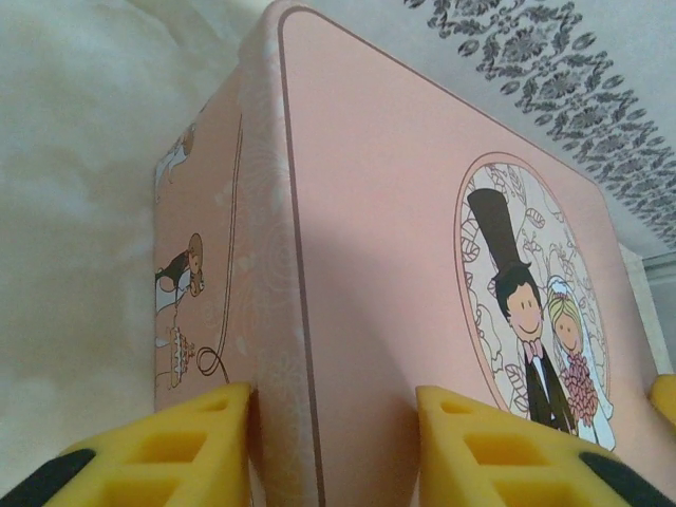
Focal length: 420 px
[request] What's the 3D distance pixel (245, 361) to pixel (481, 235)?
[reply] 0.086 meters.
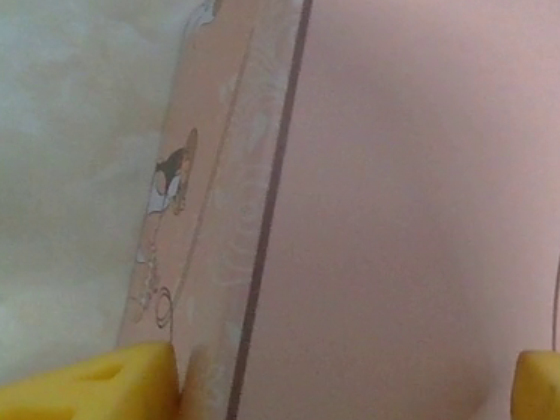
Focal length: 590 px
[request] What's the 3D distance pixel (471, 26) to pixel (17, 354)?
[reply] 0.126 meters.
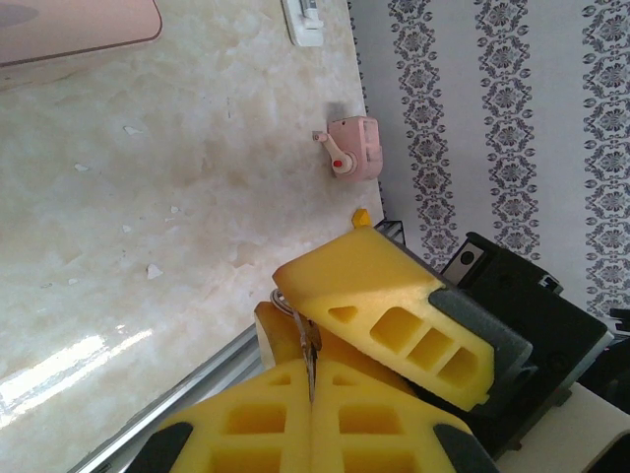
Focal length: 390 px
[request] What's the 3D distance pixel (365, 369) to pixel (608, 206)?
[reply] 0.646 meters.
